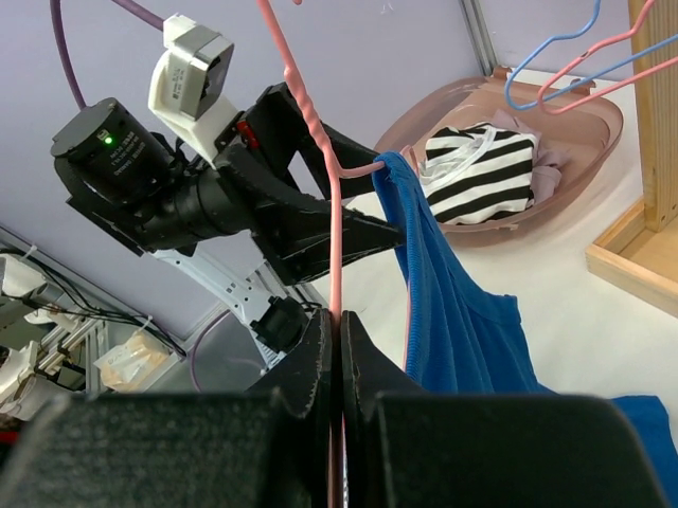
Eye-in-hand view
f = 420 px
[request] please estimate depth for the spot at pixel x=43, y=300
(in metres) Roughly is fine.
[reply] 0.78 meters from the camera.
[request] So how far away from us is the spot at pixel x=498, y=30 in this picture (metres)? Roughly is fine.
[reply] 0.94 meters, roughly.
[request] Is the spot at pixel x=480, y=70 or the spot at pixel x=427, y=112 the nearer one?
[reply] That's the spot at pixel x=427, y=112.
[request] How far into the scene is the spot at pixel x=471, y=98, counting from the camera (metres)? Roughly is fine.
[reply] 0.87 meters, roughly.
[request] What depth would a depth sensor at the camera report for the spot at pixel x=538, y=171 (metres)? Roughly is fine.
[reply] I'd estimate 0.69 meters.
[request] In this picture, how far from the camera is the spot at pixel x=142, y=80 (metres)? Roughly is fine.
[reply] That's 0.70 meters.
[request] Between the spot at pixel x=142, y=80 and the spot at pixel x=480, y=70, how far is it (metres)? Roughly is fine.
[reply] roughly 0.79 meters
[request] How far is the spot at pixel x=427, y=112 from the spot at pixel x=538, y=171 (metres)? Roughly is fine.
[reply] ~0.30 meters
